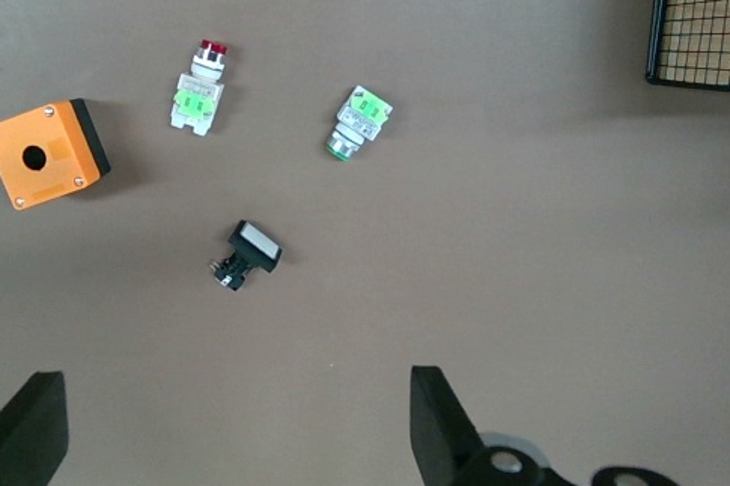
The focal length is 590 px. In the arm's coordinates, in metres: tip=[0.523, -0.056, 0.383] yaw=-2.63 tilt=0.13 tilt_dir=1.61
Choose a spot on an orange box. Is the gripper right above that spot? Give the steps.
Orange box: at (48, 154)
Where the gripper would land: (292, 142)
Offset right in the image ≈ -0.206 m
Offset up in the image ≈ 0.003 m
Image right, in the arm's axes = (cos(yaw), sin(yaw)) = (cos(-2.63), sin(-2.63)) = (-0.872, -0.490)
Image up, in the arm's axes = (-sin(yaw), cos(yaw)) = (0.490, -0.872)
Move = offset right × image right + offset up × image up = -0.206 × (-0.872, -0.490) + 0.003 × (0.490, -0.872) = (0.181, 0.098) m
Target = tip + move = (0.523, -0.056) + (0.181, 0.098) = (0.704, 0.042) m
Length of the move = √(0.181² + 0.098²) = 0.206 m
Lined up (within 0.02 m)? 0.206 ≥ 0.02, so no
